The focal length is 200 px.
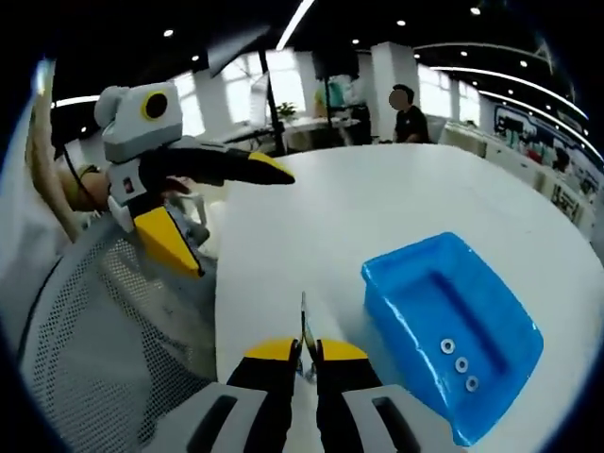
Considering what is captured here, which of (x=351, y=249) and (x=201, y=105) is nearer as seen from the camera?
(x=351, y=249)

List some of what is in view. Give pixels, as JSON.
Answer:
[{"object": "mesh chair", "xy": [105, 350]}, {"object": "container", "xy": [491, 293]}]

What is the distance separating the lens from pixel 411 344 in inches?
4.20

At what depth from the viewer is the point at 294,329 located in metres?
0.17

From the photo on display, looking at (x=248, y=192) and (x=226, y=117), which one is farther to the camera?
(x=226, y=117)

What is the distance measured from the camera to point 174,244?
0.08 meters

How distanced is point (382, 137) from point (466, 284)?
434.2 cm

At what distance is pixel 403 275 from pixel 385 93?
410.5cm

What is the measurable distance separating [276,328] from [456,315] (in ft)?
0.60

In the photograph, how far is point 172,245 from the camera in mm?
83

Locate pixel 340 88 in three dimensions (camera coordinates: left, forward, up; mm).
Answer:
(-317, 1364, 1363)

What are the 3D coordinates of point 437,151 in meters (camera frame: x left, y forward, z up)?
(-0.580, 0.664, 0.395)

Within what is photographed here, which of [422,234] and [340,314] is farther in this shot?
[422,234]

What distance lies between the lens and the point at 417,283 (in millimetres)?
190

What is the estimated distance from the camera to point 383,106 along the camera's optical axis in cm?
302.9

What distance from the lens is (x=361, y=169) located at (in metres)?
0.49

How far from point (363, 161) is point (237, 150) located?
47.9 centimetres

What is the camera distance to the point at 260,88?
2.130ft
